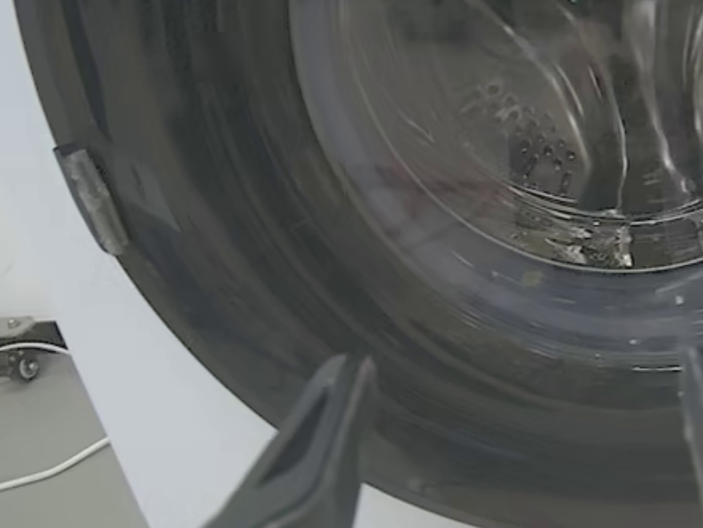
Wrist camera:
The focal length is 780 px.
3D distance between the surface at (265, 203) and the surface at (163, 330) (inches): 3.9
farther of the surface at (464, 27) and the surface at (163, 330): surface at (163, 330)
the surface at (509, 390) depth (inches): 14.7
the surface at (176, 131) range from camera (inches): 13.8
